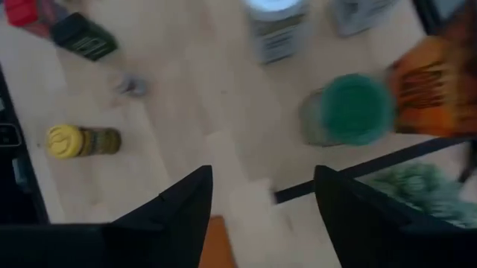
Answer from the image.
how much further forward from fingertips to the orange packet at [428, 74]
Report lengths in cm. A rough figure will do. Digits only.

9

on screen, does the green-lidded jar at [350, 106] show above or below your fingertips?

Above

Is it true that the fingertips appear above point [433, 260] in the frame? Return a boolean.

True

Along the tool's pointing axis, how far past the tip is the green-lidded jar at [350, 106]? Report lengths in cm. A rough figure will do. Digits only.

7

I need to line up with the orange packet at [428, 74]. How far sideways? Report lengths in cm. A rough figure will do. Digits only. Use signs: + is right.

13

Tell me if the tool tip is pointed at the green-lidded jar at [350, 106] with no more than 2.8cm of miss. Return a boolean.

False

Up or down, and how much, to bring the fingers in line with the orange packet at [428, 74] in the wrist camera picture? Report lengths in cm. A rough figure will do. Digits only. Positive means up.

3

